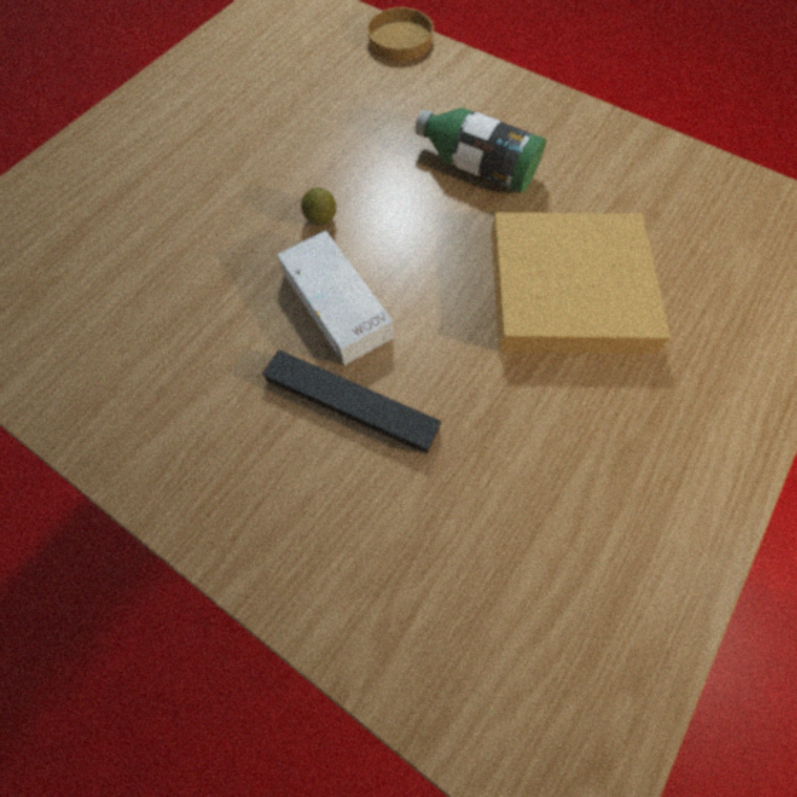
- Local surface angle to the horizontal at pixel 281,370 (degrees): 0
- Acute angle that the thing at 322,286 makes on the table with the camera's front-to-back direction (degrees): 31
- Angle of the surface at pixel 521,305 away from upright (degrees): 90
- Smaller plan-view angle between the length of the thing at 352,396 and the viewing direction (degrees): 63
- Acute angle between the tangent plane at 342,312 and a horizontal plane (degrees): 0
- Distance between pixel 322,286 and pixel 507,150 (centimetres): 27.5
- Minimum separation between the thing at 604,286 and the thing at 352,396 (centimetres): 10.9
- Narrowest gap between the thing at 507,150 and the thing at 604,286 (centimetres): 4.6
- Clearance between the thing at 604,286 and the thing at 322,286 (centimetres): 11.5
